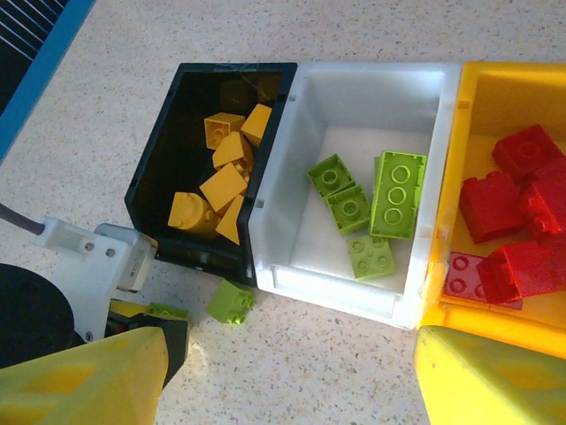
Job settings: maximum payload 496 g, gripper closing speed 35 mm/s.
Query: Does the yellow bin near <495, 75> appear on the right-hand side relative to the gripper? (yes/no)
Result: Yes
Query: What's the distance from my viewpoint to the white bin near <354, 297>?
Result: 9.6 inches
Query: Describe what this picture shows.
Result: Toy building bricks are sorted by colour into three adjoining bins on a speckled surface, with a few more pieces and some robotic hardware nearby.
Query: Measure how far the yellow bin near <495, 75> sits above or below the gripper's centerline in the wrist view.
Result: Up 2.2 inches
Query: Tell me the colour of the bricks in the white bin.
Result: The bricks in the white bin are green.
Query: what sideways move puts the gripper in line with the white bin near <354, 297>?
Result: Right 1.9 inches
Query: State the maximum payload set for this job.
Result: 496 g
